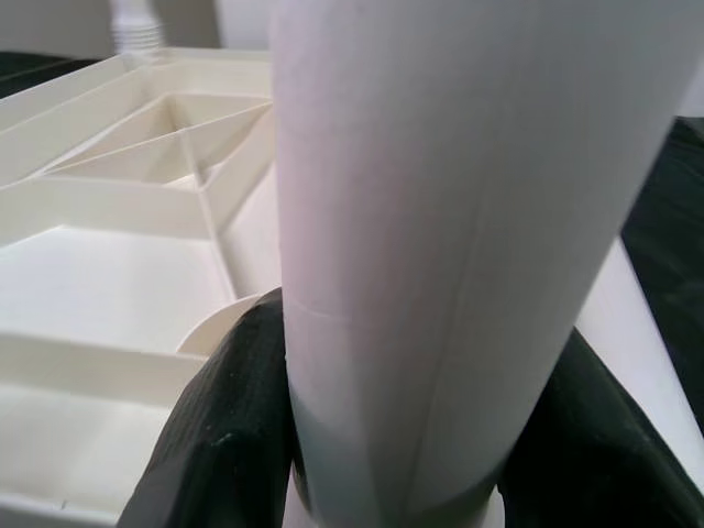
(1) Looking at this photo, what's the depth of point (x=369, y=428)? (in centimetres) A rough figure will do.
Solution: about 6 centimetres
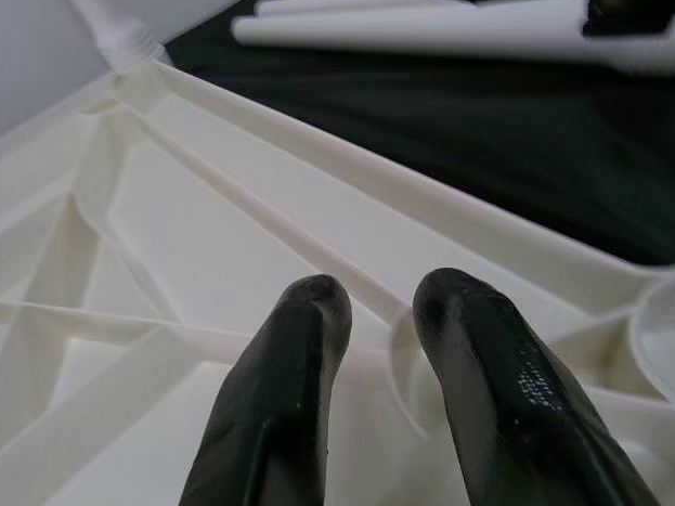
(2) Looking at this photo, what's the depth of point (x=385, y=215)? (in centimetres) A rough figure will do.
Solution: about 18 centimetres
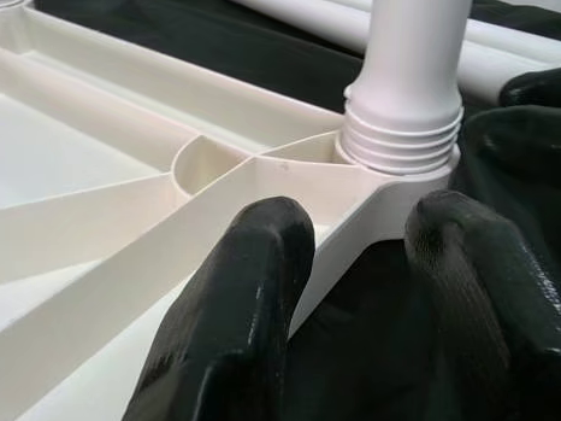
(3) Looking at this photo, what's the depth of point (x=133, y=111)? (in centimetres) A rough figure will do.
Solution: about 24 centimetres
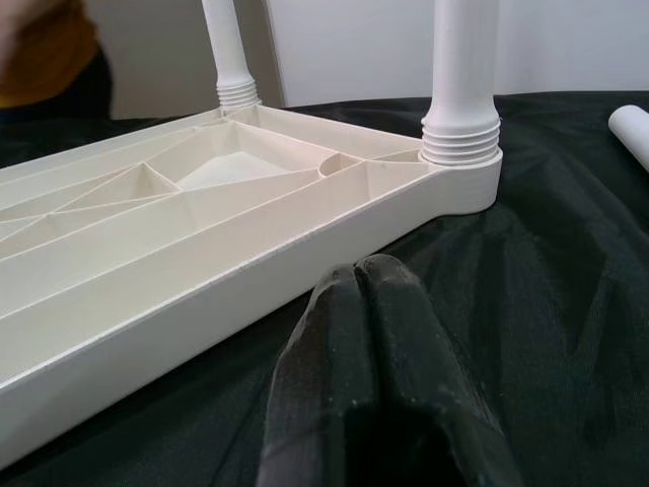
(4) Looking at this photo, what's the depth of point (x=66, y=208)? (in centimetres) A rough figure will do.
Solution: about 27 centimetres
